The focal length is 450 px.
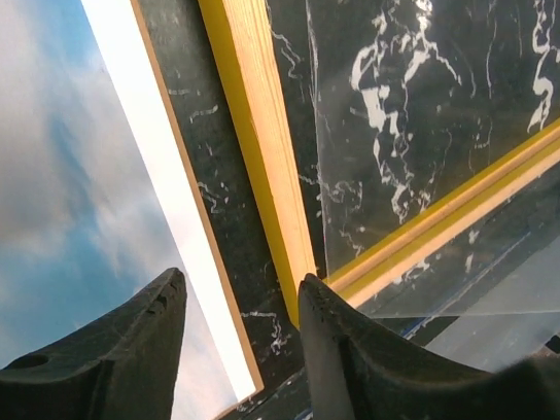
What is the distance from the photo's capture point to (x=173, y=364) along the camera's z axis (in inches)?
4.57

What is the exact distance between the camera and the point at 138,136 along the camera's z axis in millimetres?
165

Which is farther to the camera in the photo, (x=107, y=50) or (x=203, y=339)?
(x=203, y=339)

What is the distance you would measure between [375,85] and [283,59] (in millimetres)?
60

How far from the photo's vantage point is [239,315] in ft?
0.839

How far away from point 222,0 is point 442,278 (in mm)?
329

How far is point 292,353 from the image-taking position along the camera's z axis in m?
0.321

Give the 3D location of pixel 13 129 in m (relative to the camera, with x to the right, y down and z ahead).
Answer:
(-0.086, -0.026, 0.138)

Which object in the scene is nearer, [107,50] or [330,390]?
[330,390]

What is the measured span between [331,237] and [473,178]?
132 millimetres

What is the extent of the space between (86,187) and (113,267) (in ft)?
0.134

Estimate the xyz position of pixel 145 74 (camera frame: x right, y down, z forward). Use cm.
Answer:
(-4.8, -4.8, 15.5)

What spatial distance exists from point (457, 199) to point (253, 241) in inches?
6.66

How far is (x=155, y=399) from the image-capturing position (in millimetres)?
94

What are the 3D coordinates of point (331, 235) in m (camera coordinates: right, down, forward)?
(0.031, 0.016, 0.274)

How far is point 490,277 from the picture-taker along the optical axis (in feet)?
1.548

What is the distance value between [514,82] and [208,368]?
269 mm

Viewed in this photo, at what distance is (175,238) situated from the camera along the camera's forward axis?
0.652 feet

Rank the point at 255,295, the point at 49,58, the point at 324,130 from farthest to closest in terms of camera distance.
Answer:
the point at 255,295 → the point at 324,130 → the point at 49,58

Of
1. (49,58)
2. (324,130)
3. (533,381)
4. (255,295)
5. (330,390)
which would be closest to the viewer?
(533,381)

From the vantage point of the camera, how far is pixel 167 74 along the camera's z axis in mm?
164

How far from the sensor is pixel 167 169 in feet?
0.587

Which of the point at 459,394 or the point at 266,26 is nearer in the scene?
the point at 459,394
